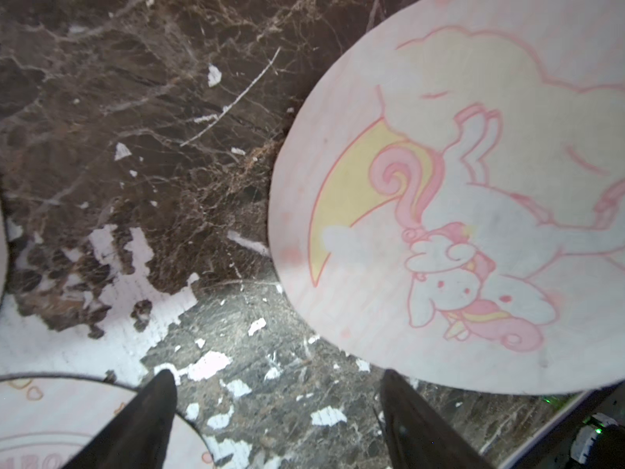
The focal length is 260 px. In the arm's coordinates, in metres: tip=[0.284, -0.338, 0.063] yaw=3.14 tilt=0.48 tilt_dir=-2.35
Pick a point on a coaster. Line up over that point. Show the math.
Coaster: at (466, 194)
Going straight down, the gripper lands at: (247, 320)
Offset right in the picture: about 0.087 m
Offset up in the picture: about 0.062 m
Picture right, in the arm's axes = (cos(yaw), sin(yaw)) = (cos(3.14), sin(3.14)) = (-1.000, 0.002)
Picture up, in the arm's axes = (-sin(yaw), cos(yaw)) = (-0.002, -1.000)
Move = offset right * picture right + offset up * picture up = 0.087 * (-1.000, 0.002) + 0.062 * (-0.002, -1.000) = (-0.087, -0.062) m
Goal = tip + move = (0.284, -0.338) + (-0.087, -0.062) = (0.197, -0.400) m
Length of the move = sqrt((-0.087)^2 + (-0.062)^2) = 0.107 m
Lined up to begin with (within 0.02 m)? 0.107 >= 0.02, so no
